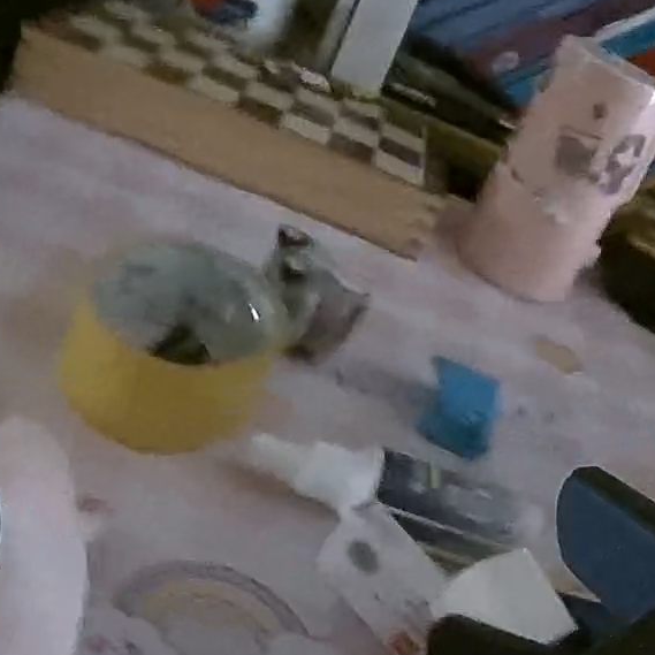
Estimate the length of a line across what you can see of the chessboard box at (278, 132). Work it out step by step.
True span ≈ 28.3 cm
Opposite edges: (25, 27), (443, 201)
Span in pixels = √((443 − 25)² + (201 − 27)²) = 453 px
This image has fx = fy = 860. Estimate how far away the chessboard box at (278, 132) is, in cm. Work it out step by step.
Depth = focal length × true span / span in pixels = 860 × 28.3 / 453 = 53.7 cm
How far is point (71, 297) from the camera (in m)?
0.379
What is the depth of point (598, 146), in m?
0.498
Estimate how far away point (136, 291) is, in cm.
36.2
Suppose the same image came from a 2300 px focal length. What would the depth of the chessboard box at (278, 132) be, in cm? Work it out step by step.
Depth = focal length × true span / span in pixels = 2300 × 28.3 / 453 = 143.7 cm
